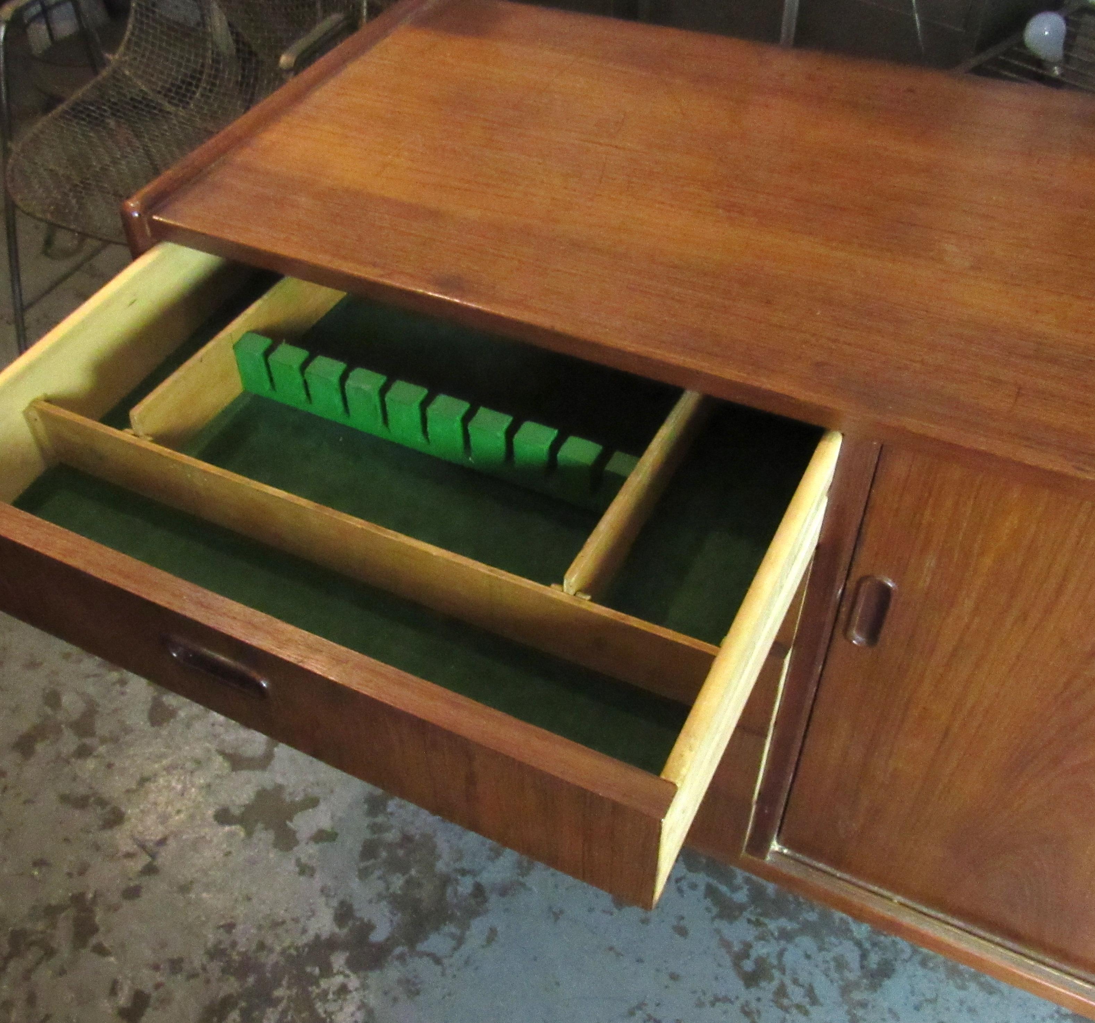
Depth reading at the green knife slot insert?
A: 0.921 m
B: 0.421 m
A
